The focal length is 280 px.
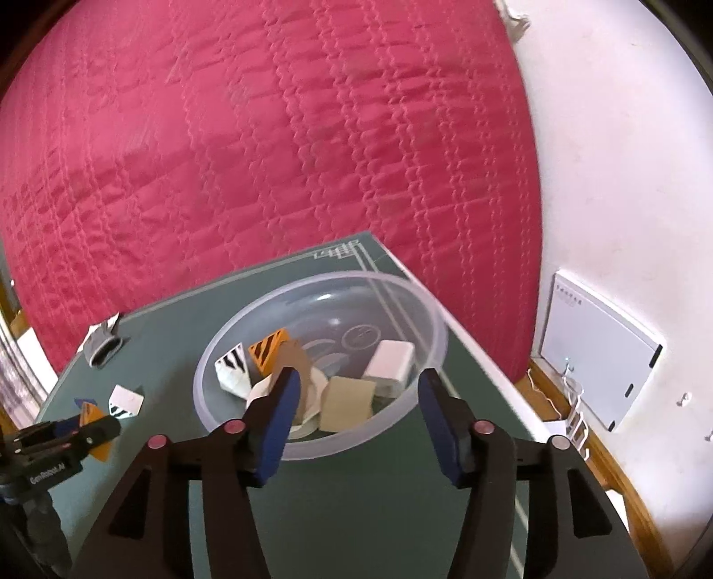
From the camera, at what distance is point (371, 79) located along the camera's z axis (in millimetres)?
403

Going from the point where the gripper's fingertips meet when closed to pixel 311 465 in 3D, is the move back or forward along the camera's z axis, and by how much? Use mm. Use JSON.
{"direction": "forward", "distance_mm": 29}

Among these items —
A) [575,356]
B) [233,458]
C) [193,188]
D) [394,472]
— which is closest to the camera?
[233,458]

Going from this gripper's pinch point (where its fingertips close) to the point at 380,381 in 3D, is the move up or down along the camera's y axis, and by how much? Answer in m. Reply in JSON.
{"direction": "down", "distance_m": 0.020}

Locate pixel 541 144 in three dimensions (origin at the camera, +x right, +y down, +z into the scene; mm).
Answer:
(472, -406, 504)

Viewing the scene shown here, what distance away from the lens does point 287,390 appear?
101 millimetres

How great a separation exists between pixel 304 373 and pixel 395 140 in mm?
476

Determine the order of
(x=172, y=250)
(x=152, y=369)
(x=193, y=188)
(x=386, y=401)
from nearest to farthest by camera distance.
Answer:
(x=386, y=401), (x=152, y=369), (x=193, y=188), (x=172, y=250)

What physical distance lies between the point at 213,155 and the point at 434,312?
482 mm

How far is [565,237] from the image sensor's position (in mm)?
564

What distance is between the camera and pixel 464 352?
8.56 inches

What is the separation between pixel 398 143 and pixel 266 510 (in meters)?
0.577

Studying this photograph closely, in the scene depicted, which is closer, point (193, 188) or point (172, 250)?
point (193, 188)

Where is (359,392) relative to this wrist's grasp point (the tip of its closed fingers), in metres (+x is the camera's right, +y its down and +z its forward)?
(0.000, 0.020, 0.036)

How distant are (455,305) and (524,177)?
14.85 inches

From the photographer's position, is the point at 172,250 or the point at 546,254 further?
the point at 546,254

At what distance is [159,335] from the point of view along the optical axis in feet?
1.197

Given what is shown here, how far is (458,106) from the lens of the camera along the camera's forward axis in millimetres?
445

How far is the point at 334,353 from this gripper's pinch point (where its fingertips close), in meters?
0.121

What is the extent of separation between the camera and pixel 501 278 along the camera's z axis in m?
0.652

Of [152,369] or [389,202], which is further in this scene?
[389,202]

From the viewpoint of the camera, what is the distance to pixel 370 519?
0.389ft

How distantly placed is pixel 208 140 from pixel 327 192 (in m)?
0.262

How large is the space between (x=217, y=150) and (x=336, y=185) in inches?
9.72

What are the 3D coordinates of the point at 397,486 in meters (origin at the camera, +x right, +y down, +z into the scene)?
(0.024, 0.110, 0.135)

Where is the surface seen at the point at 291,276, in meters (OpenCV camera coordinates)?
(-0.106, -0.039, 0.430)

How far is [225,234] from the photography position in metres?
0.492
